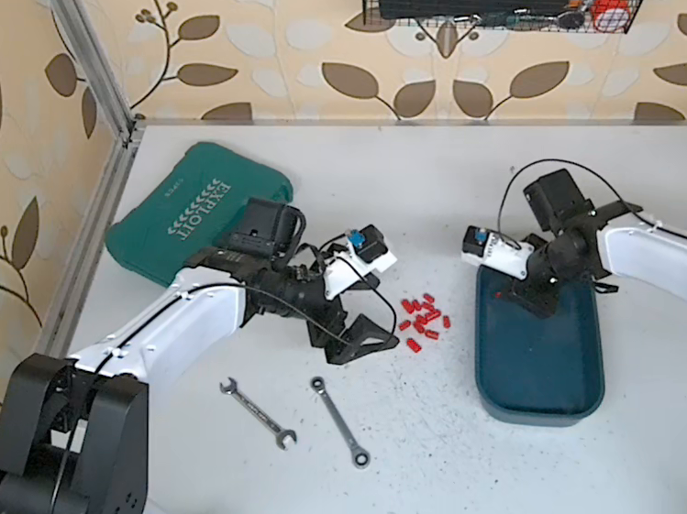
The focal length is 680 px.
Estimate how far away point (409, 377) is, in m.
0.930
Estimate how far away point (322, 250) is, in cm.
75.9
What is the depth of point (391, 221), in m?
1.074
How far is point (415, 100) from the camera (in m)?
1.228
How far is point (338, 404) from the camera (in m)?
0.905
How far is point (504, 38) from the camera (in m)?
1.122
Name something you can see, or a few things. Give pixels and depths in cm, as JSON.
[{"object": "red round tape measure", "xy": [610, 10], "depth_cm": 87.8}]
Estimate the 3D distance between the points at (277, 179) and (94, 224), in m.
0.338
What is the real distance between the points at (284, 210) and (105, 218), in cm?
53.3
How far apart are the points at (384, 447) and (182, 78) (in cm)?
72.6
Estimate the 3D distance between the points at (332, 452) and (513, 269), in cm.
33.0
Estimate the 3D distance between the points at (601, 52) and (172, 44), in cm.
72.3
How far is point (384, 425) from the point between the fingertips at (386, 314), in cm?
16.0
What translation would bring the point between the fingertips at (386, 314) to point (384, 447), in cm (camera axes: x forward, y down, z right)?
2.0, 17.4, -0.3
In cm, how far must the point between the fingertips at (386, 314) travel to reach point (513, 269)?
17.6
